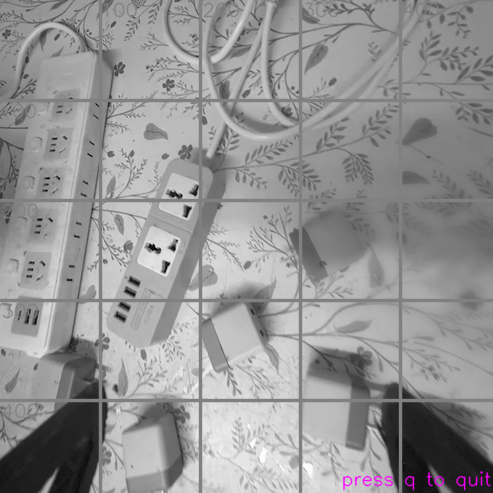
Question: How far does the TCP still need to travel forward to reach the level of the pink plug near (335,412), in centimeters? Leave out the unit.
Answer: 6

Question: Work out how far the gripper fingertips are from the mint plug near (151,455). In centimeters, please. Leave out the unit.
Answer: 19

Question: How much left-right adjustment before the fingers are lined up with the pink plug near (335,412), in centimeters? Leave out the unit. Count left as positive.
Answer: -6

